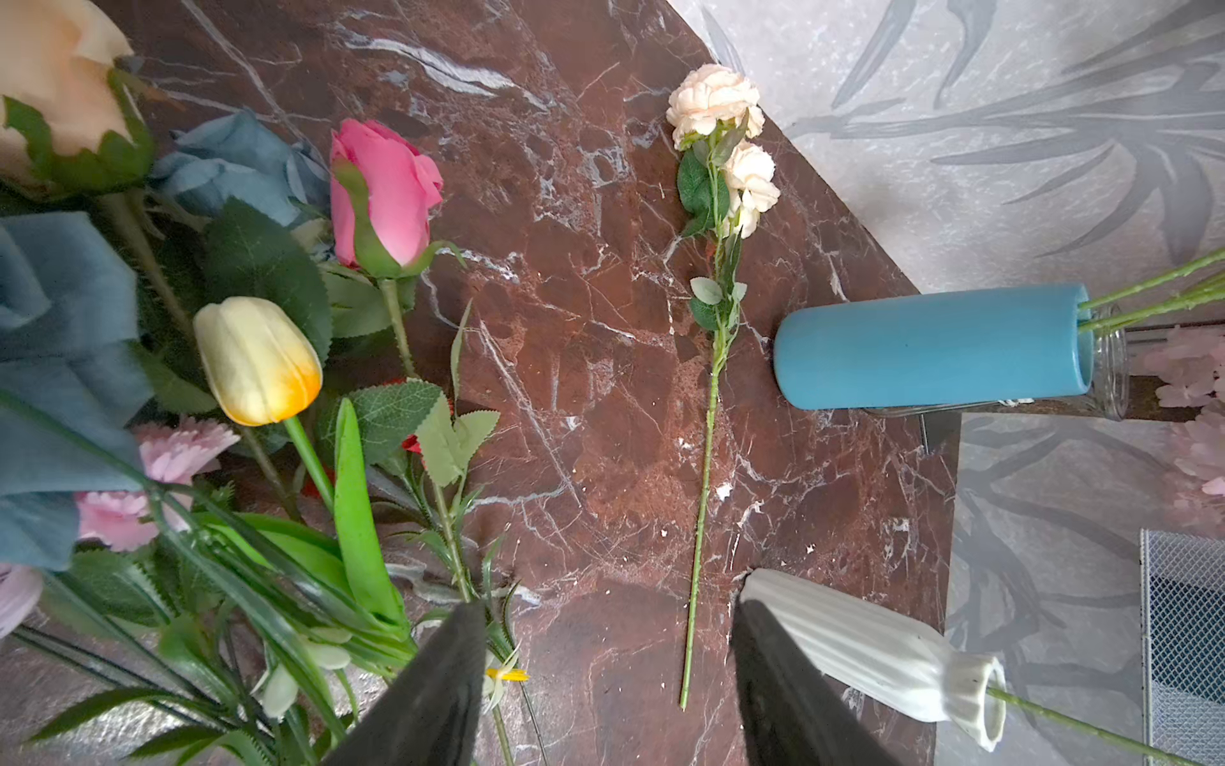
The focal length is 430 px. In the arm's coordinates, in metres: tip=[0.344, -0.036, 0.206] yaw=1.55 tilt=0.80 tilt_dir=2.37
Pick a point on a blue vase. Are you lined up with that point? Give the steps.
Blue vase: pixel (929, 349)
Where the gripper would land if it went straight down: (439, 510)
Gap right in the image ≈ 0.335 m
Gap up in the image ≈ 0.093 m
Image right, in the arm's axes = (cos(yaw), sin(yaw)) = (cos(1.55), sin(1.55)) = (0.021, 1.000)
Image up, in the arm's axes = (-sin(yaw), cos(yaw)) = (-1.000, 0.021)
Move = gap right · image right + gap up · image up = 0.335 · (0.021, 1.000) + 0.093 · (-1.000, 0.021) = (-0.086, 0.337) m
Target = tip + move = (0.344, -0.036) + (-0.086, 0.337) = (0.258, 0.301) m
Length of the move = √((-0.086)² + 0.337²) = 0.348 m
Lined up (within 0.02 m)? 0.348 ≥ 0.02, so no
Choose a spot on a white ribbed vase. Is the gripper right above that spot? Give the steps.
White ribbed vase: pixel (867, 645)
Where the gripper would land if it went straight down: (439, 510)
Gap right in the image ≈ 0.285 m
Gap up in the image ≈ -0.112 m
Image right, in the arm's axes = (cos(yaw), sin(yaw)) = (cos(1.55), sin(1.55)) = (0.021, 1.000)
Image up, in the arm's axes = (-sin(yaw), cos(yaw)) = (-1.000, 0.021)
Move = gap right · image right + gap up · image up = 0.285 · (0.021, 1.000) + (-0.112) · (-1.000, 0.021) = (0.118, 0.283) m
Target = tip + move = (0.344, -0.036) + (0.118, 0.283) = (0.462, 0.247) m
Length of the move = √(0.118² + 0.283²) = 0.307 m
Lined up (within 0.02 m)? 0.307 ≥ 0.02, so no
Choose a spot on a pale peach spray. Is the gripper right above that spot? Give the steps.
Pale peach spray: pixel (719, 133)
Where the gripper would land if it went straight down: (439, 510)
Gap right in the image ≈ 0.203 m
Gap up in the image ≈ 0.256 m
Image right, in the arm's axes = (cos(yaw), sin(yaw)) = (cos(1.55), sin(1.55)) = (0.021, 1.000)
Image up, in the arm's axes = (-sin(yaw), cos(yaw)) = (-1.000, 0.021)
Move = gap right · image right + gap up · image up = 0.203 · (0.021, 1.000) + 0.256 · (-1.000, 0.021) = (-0.252, 0.208) m
Target = tip + move = (0.344, -0.036) + (-0.252, 0.208) = (0.092, 0.172) m
Length of the move = √((-0.252)² + 0.208²) = 0.327 m
Lined up (within 0.02 m)? 0.327 ≥ 0.02, so no
